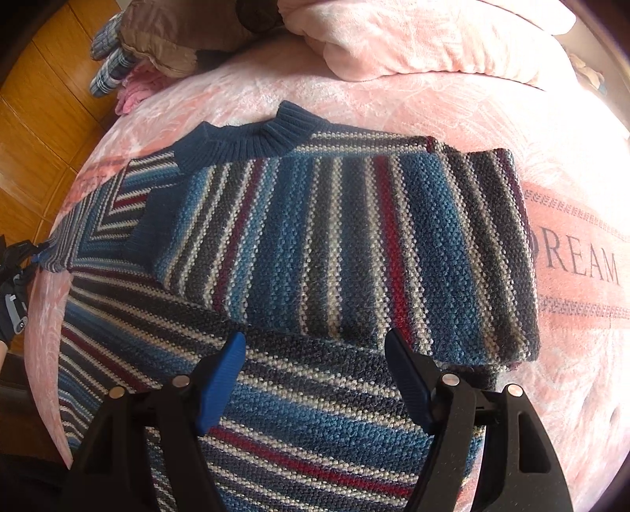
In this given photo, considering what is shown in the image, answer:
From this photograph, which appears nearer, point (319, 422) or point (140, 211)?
point (319, 422)

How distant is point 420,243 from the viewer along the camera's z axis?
147 mm

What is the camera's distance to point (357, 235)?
6.29 inches

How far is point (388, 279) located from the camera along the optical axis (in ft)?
0.474

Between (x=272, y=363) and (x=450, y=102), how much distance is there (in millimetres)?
351

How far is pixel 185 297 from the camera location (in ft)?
0.542

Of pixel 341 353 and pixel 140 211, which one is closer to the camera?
pixel 341 353

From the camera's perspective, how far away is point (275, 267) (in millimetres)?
162

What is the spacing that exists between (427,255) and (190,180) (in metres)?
0.225

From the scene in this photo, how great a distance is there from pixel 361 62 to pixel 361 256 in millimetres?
265

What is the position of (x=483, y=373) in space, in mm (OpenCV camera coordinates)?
(103, 65, 111)

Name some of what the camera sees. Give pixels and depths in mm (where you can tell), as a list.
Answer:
- pink pillow (414,35)
- striped knit sweater (335,244): 160 mm

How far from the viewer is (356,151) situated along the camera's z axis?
19.7 cm

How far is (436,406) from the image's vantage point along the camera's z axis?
6.3 cm

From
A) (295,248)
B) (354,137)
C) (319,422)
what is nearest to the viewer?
(319,422)

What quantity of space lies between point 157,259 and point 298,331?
0.489 ft

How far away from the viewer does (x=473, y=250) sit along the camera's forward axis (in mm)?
133

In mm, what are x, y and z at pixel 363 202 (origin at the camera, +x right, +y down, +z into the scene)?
(35, -47, 169)
